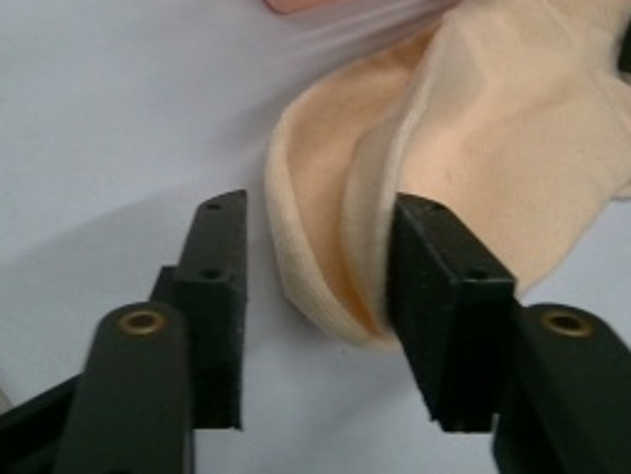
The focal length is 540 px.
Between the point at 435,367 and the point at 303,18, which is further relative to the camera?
the point at 303,18

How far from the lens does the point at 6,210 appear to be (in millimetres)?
98

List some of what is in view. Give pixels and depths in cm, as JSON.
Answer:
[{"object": "sock", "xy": [470, 165], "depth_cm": 15.2}]

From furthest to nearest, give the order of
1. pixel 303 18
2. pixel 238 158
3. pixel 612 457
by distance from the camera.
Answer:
pixel 303 18, pixel 238 158, pixel 612 457

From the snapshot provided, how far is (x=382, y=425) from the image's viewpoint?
0.120m

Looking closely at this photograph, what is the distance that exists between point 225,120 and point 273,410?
7.0 cm

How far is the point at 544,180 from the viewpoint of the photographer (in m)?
0.158

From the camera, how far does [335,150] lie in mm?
131

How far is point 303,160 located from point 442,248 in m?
0.050

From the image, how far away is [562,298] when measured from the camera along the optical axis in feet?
0.543

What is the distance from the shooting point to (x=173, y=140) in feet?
0.403

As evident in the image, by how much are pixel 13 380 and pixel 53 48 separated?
2.93 inches

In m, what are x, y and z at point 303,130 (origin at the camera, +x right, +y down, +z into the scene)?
(-0.003, -0.025, 0.126)

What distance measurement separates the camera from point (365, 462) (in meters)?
0.114

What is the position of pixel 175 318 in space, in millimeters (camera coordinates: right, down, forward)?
(-18, 11, 69)

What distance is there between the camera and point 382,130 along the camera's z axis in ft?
0.412

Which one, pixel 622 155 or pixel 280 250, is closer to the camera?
pixel 280 250

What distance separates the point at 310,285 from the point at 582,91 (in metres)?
0.138
